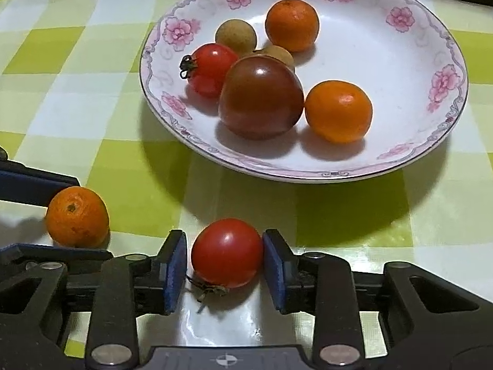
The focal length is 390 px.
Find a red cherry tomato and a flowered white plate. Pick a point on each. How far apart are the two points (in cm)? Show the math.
Red cherry tomato: pixel (227, 251), depth ≈ 13.7 cm
Flowered white plate: pixel (379, 40), depth ≈ 23.7 cm
Offset across the image ≈ 14.7 cm
Depth offset = 23.7 - 13.7 = 10.0 cm
Distance = sqrt(offset across the image^2 + depth offset^2) = sqrt(14.7^2 + 10.0^2) = 17.8 cm
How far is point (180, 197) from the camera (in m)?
0.191
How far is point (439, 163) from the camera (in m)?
0.187
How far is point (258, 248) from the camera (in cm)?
14.2
